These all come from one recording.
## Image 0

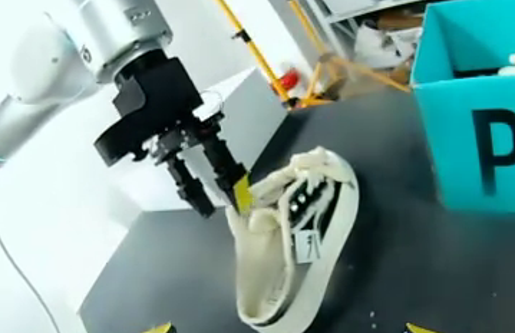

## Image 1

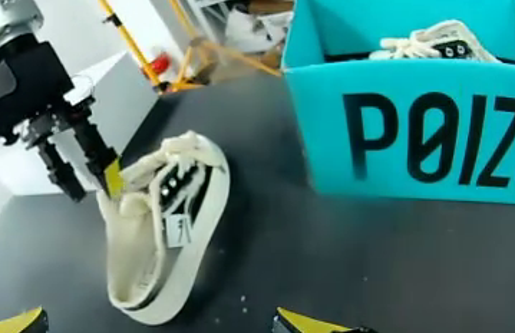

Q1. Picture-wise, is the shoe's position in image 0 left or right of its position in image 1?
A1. right

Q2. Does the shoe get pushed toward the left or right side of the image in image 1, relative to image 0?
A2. left

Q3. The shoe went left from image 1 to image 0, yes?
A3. no

